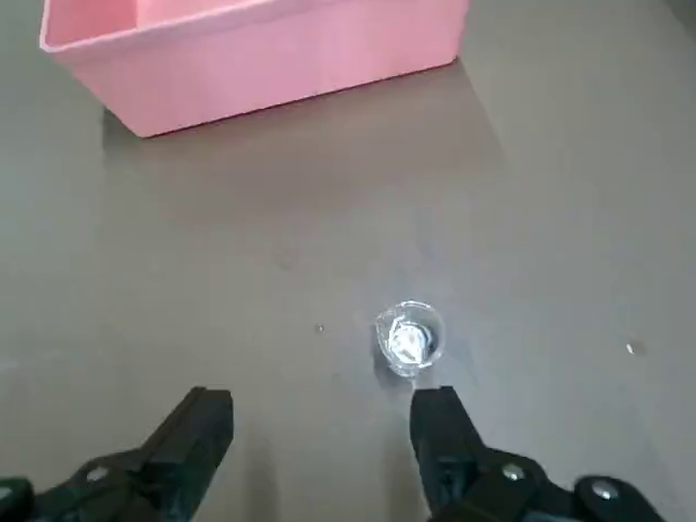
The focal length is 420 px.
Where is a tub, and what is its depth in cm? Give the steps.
Position in the image: (251, 54)
Edge pixels: (66, 68), (434, 68)
Size in pixels = 434 − 66 = 368 px
Real size ≈ 29.1 cm
Depth = focal length × real size / size in pixels = 420 × 29.1 / 368 = 33.2 cm
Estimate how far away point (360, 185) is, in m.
0.336
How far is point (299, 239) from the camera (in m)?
0.322
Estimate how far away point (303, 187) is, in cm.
34.1
